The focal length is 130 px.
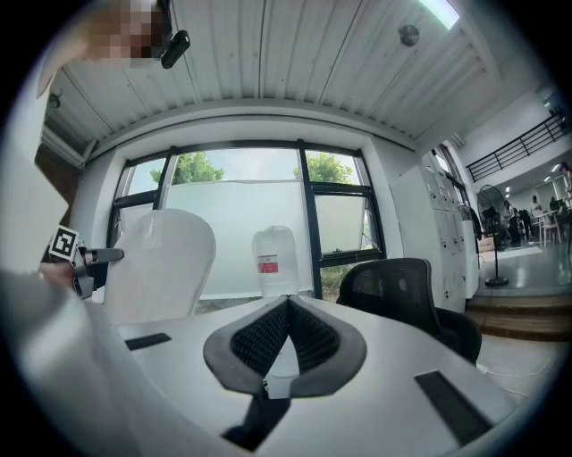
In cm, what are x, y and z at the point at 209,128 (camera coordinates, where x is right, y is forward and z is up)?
(-91.4, 121.6, 115.3)

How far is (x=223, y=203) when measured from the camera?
1.341 meters

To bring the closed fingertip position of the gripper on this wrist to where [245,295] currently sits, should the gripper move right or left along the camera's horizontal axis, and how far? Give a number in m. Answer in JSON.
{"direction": "left", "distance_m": 0.416}

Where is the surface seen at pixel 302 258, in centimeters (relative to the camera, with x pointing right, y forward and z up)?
(14.2, 135.6, -30.8)

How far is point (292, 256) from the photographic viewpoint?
795mm

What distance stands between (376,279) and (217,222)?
1386 millimetres

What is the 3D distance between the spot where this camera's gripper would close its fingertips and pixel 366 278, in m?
0.428

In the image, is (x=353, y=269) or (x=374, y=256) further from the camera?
(x=374, y=256)

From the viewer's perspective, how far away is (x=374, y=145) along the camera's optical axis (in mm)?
1480

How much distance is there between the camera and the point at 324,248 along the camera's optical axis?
147.0 cm

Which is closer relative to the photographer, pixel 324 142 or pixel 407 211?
pixel 407 211

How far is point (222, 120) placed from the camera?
1172 millimetres

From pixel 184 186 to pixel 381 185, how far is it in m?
2.378

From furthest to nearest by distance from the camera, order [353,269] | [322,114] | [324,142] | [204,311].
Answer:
[324,142]
[322,114]
[204,311]
[353,269]

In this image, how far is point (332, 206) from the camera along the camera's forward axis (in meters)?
1.589

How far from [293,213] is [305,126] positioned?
1.074 meters

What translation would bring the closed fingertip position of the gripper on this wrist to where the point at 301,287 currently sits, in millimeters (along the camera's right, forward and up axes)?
(139, 1188, -549)

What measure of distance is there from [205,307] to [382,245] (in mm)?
2111

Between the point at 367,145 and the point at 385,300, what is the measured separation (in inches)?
80.95

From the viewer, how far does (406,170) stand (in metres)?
1.508

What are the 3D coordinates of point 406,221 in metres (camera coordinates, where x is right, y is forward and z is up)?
(1.236, 1.152, 0.070)

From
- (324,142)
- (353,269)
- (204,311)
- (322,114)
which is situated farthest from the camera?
(324,142)

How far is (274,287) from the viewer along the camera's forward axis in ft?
2.334

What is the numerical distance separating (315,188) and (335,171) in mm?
540

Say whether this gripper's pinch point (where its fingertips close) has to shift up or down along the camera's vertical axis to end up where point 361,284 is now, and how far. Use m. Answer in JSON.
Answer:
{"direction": "down", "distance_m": 0.144}

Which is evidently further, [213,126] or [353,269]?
[213,126]

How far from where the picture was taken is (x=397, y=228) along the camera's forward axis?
4.155 feet
